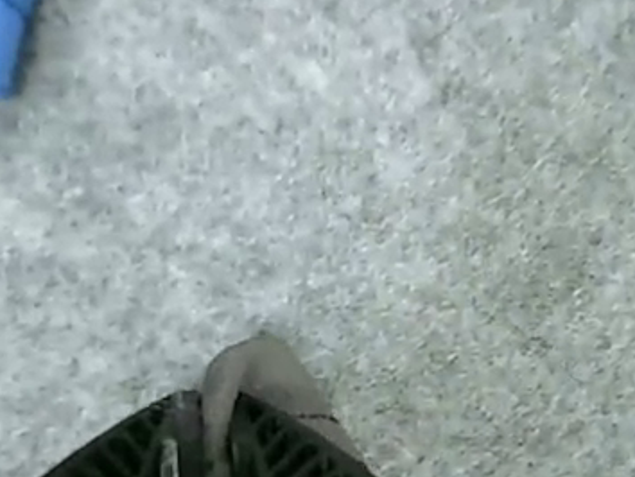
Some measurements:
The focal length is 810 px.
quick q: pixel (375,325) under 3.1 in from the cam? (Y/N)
N
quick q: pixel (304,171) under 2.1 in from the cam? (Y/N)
N
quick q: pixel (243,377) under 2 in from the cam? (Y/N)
N
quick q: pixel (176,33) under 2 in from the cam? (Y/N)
N
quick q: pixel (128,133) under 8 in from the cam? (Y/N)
Y
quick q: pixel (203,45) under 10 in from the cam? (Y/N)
Y
